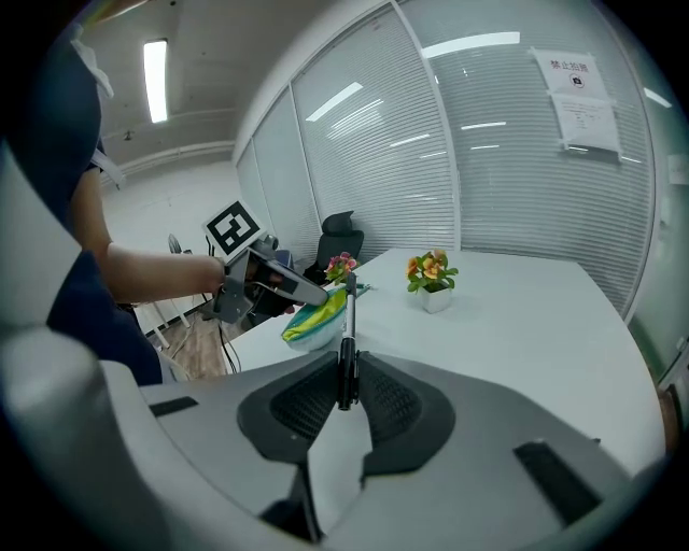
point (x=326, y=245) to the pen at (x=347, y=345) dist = 111 centimetres
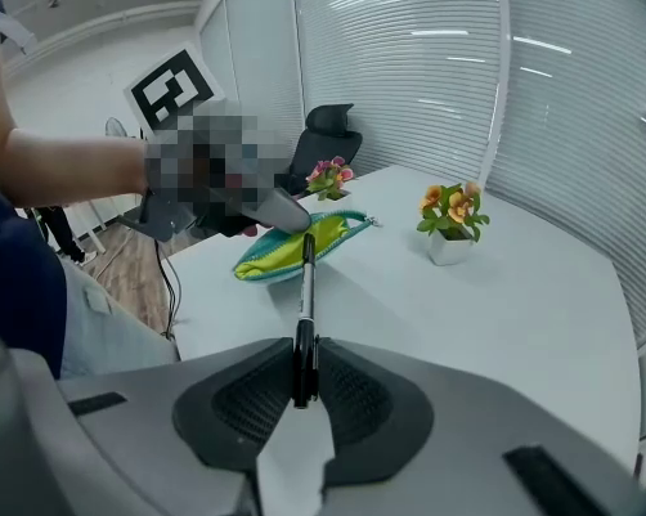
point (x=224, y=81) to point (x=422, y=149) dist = 228 centimetres
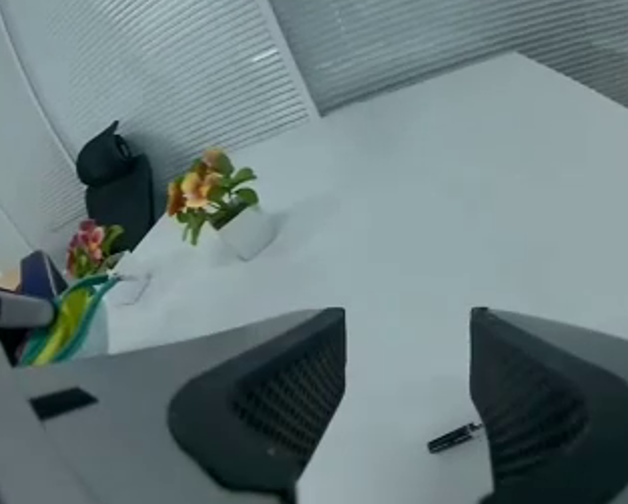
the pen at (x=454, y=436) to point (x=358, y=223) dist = 26 centimetres
